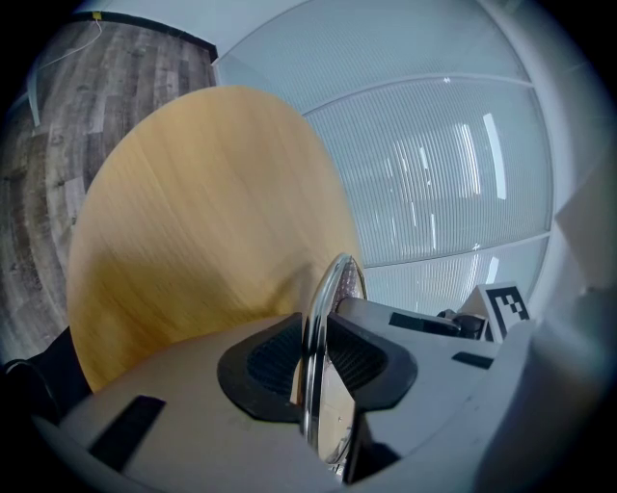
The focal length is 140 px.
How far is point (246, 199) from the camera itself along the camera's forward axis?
0.447ft

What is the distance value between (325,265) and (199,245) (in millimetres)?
246

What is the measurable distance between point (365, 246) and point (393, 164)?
0.522 metres

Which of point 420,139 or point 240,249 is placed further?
point 420,139

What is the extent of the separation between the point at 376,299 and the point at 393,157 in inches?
38.95

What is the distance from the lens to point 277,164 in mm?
197

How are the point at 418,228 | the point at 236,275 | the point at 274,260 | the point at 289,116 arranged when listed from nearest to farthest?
1. the point at 236,275
2. the point at 274,260
3. the point at 289,116
4. the point at 418,228

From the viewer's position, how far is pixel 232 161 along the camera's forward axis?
0.124 m

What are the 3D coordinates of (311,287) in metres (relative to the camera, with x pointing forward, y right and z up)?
(0.232, 0.002, -0.068)

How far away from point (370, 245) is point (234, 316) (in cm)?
92.2

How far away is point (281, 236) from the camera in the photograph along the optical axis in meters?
0.183

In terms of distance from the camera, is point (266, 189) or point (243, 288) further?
point (266, 189)

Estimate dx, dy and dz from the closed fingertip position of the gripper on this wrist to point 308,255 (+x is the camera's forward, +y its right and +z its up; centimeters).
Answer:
(13.2, -1.1, 3.7)

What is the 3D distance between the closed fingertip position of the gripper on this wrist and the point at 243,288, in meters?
0.068

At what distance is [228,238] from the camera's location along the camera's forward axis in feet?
0.366

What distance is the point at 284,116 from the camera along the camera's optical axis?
24.4 cm

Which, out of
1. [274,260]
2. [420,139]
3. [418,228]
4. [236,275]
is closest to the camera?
[236,275]

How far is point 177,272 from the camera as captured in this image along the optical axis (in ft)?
0.235

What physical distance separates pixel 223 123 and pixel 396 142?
2.858 ft

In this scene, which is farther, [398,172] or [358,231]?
[358,231]

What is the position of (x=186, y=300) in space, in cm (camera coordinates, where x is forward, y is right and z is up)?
(7.3, -7.9, -3.5)

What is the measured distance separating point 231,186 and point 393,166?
2.834ft

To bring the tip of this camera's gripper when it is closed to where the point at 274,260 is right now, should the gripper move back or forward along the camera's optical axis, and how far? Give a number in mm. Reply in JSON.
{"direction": "forward", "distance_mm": 52}

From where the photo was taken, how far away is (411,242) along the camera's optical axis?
802mm

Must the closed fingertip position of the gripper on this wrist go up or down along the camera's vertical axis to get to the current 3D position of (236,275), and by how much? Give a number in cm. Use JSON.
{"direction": "up", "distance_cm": 2.8}

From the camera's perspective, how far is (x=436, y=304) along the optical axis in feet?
2.886

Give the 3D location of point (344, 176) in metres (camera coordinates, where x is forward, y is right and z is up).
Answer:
(0.797, 0.201, 0.410)
